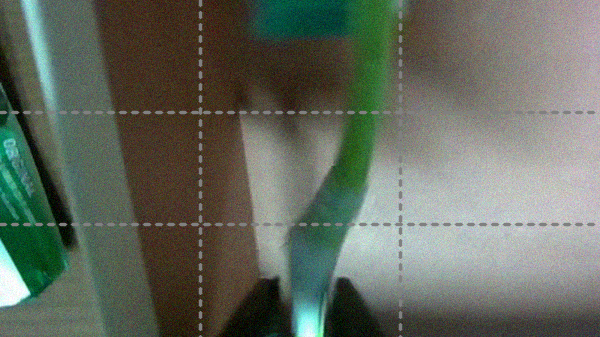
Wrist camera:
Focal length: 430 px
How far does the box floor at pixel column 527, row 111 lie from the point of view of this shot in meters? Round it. 0.13 metres
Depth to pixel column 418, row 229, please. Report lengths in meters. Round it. 0.15 metres
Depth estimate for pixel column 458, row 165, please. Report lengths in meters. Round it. 0.14 metres
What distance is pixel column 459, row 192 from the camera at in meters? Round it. 0.14 metres
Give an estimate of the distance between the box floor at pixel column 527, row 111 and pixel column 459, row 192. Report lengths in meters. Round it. 0.03 metres
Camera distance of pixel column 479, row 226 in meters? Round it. 0.14 metres
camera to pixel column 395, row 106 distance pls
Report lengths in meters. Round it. 0.13 metres
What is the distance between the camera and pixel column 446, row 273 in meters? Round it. 0.15 metres
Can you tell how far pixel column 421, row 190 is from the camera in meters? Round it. 0.14 metres
